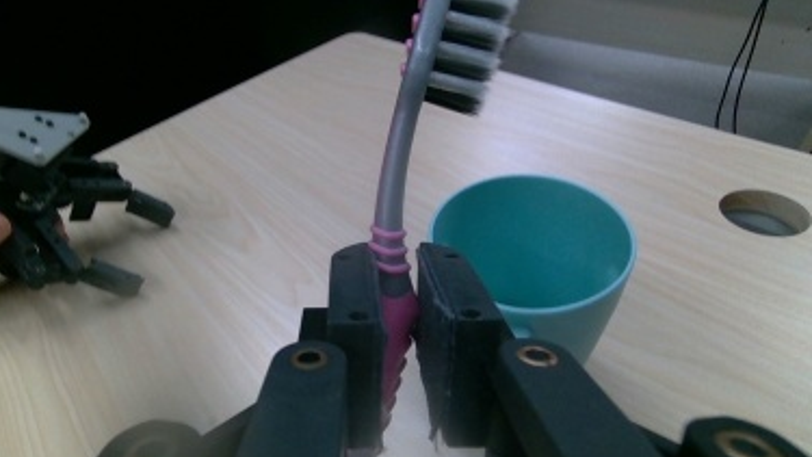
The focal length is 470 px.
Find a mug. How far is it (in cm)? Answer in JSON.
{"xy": [531, 250], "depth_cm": 25.8}
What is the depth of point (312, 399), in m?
0.060
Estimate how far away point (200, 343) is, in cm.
32.6
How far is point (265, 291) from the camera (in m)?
0.349
